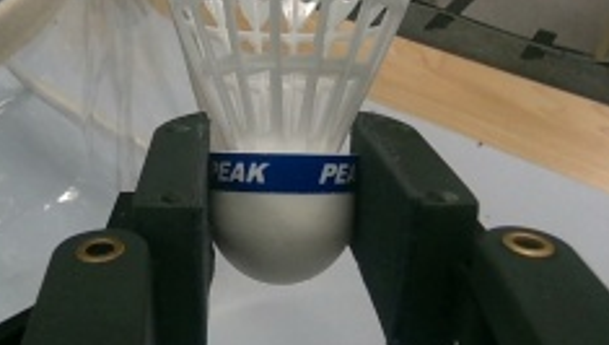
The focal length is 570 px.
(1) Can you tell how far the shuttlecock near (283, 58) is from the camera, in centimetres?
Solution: 9.3 cm.
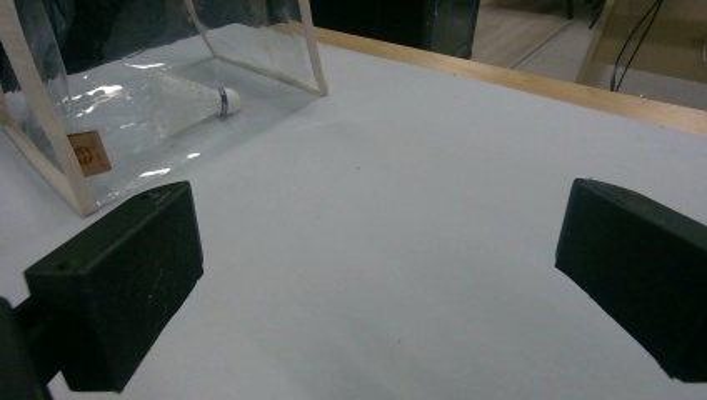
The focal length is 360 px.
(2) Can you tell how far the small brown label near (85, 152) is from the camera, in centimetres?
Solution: 24.6 cm.
